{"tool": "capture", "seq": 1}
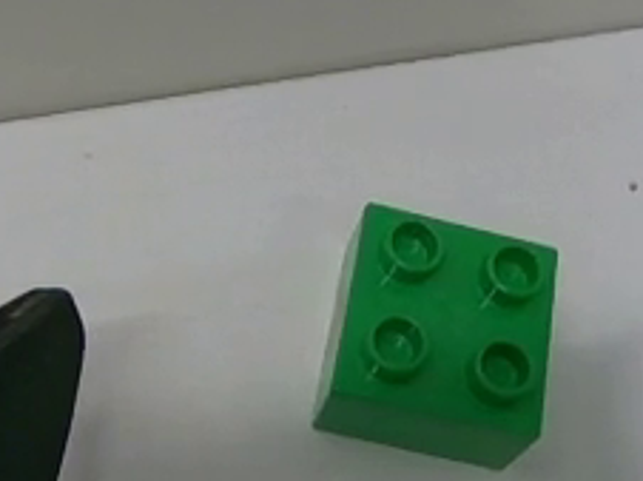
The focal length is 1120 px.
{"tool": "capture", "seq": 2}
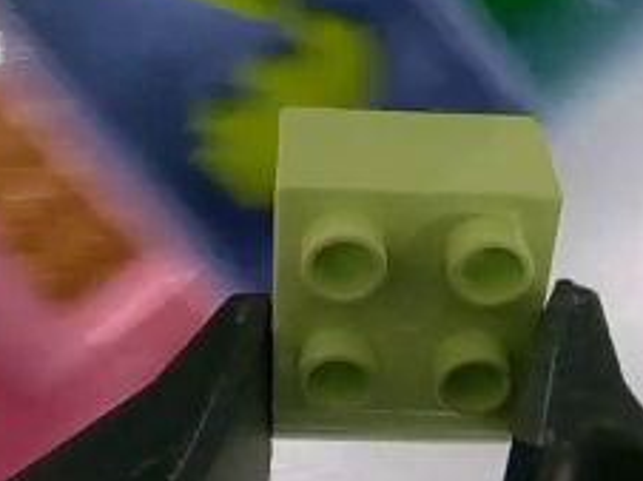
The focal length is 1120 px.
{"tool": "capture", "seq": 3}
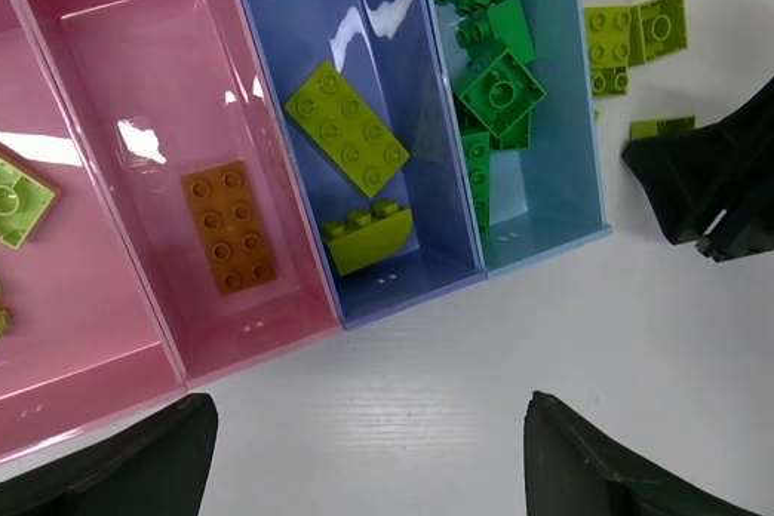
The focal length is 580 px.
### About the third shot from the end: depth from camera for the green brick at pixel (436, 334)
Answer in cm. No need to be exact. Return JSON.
{"result_cm": 16}

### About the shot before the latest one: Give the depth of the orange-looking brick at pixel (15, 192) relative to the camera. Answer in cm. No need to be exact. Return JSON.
{"result_cm": 28}

